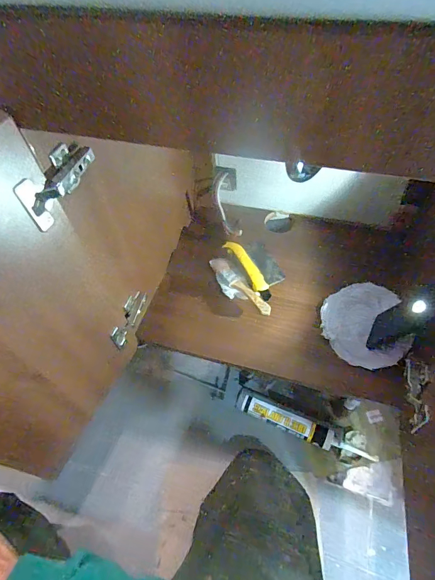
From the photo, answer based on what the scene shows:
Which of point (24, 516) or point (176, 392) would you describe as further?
point (176, 392)

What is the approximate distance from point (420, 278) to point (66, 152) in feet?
1.845

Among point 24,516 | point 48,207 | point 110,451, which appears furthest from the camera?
point 110,451

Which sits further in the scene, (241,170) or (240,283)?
(241,170)

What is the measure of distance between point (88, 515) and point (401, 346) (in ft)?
2.262

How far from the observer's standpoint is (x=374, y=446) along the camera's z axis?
2.571 feet

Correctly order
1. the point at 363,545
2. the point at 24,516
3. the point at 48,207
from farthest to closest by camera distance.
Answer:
the point at 363,545, the point at 24,516, the point at 48,207

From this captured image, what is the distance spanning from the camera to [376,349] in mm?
625

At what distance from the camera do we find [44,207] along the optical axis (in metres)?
0.403

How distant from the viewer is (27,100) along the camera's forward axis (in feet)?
1.241

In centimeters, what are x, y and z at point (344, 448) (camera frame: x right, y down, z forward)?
(27.1, 33.8, 75.1)

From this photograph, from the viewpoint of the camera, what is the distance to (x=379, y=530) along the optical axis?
69.8 centimetres

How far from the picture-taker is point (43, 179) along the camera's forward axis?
1.293ft

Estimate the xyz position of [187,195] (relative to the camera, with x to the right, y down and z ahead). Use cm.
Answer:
(-7.2, -22.2, 82.7)

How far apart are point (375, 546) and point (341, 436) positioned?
0.201 m

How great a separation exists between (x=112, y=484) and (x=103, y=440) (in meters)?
0.092

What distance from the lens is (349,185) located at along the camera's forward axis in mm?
735

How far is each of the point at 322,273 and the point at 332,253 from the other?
47mm

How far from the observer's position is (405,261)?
623 mm

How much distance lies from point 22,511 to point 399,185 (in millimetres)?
888

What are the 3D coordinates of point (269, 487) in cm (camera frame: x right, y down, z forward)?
(8.8, 33.1, 59.2)

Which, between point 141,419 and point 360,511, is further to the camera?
point 141,419

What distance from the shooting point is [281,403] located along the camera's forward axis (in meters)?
0.792
